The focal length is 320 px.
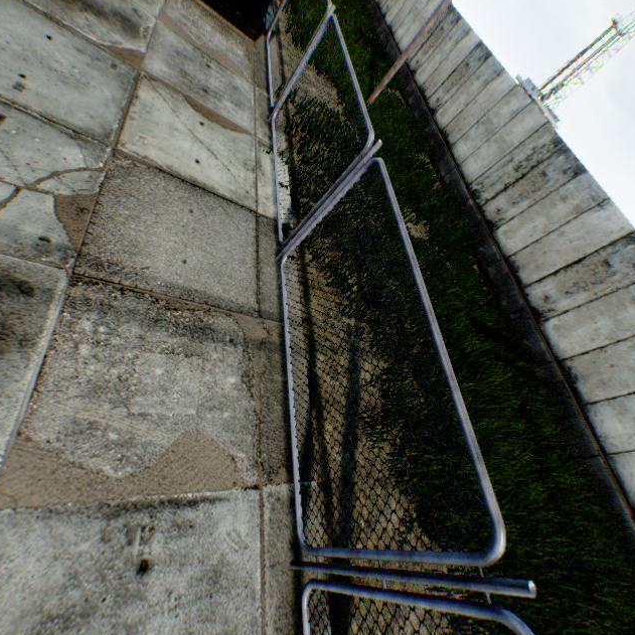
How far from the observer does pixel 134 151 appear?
13.9 ft

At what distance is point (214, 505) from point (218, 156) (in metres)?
4.99

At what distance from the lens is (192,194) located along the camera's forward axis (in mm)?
4531

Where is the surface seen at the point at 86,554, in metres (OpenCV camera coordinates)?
(-1.66, 1.70, 2.30)

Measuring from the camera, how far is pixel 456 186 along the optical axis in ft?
42.5

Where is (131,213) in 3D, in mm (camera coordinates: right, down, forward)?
(-2202, -1226, 3795)

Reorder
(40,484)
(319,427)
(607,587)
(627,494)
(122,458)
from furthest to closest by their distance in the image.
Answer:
(627,494) → (607,587) → (319,427) → (122,458) → (40,484)

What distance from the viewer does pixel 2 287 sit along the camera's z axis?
2719 mm

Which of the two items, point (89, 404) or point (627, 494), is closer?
point (89, 404)

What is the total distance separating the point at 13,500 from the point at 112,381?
0.99 meters

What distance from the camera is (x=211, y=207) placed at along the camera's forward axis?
4.64 m

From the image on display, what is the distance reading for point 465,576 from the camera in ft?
6.12

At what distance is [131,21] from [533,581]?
11.4m

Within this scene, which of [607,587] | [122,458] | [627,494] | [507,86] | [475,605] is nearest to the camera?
[475,605]

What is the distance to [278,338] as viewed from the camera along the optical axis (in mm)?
4269

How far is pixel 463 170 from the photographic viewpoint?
12.9 metres

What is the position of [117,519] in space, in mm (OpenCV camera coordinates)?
(-1549, 1561, 2485)

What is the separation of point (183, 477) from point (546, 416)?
27.8 feet

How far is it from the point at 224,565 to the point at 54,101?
5.41 meters

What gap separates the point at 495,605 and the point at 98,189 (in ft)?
16.4

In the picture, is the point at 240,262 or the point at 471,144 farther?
the point at 471,144

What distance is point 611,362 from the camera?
804cm

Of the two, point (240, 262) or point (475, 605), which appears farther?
point (240, 262)
